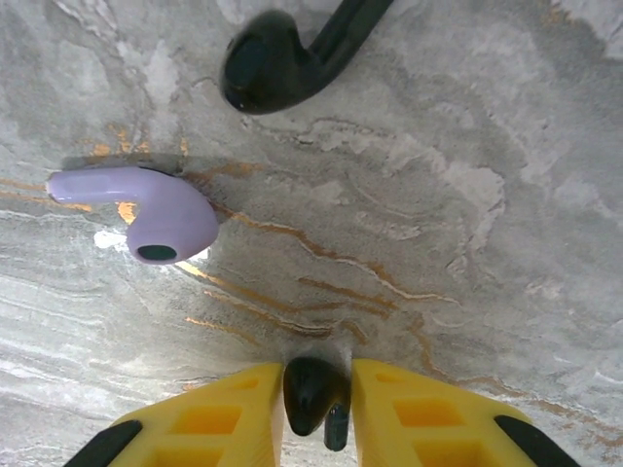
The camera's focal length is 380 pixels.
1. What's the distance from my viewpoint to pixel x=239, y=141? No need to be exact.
0.07 m.
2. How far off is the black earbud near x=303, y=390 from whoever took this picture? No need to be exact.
0.09 m.
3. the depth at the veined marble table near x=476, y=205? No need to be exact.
0.07 m.
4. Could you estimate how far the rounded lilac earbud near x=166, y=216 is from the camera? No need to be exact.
0.06 m.
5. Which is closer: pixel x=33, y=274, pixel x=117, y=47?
Pixel x=117, y=47.
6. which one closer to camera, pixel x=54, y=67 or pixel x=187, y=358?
Pixel x=54, y=67.
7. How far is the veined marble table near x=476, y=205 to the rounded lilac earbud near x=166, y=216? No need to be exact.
0.06 m.
